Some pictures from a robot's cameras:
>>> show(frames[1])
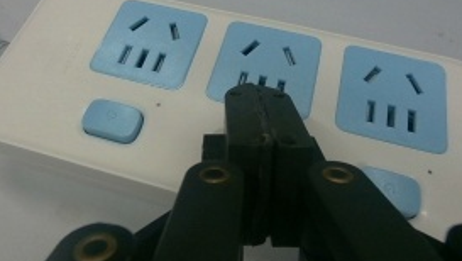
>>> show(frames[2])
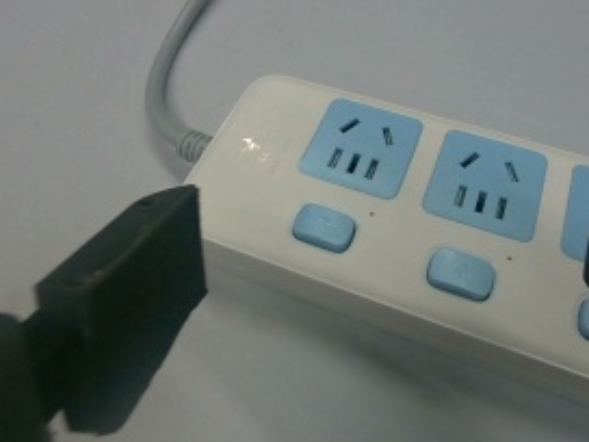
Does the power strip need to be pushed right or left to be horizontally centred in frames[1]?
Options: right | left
right
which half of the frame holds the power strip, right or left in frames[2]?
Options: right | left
right
